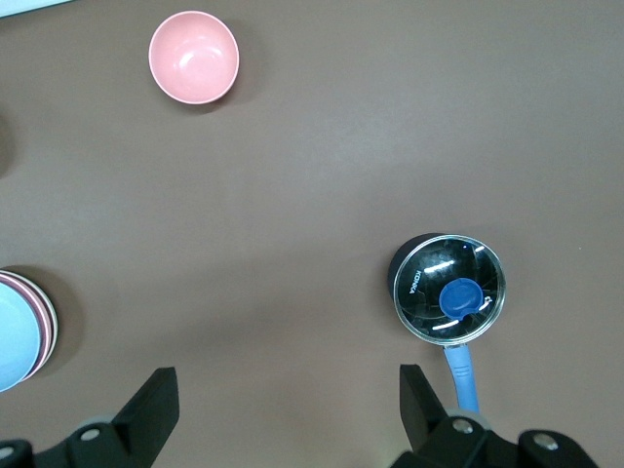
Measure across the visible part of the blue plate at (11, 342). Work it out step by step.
True span ≈ 14.6 cm
Opposite edges: (20, 295), (20, 381)
Apparent span = 381 - 295 = 86 px
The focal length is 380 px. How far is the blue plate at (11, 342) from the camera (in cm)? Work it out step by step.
Depth = focal length × true span / apparent span = 380 × 14.6 / 86 = 64.5 cm
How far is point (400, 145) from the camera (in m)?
0.634
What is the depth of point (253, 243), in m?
0.656
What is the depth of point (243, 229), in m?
0.654
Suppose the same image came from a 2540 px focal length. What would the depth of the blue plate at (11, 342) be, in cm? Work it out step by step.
Depth = focal length × true span / apparent span = 2540 × 14.6 / 86 = 431.2 cm
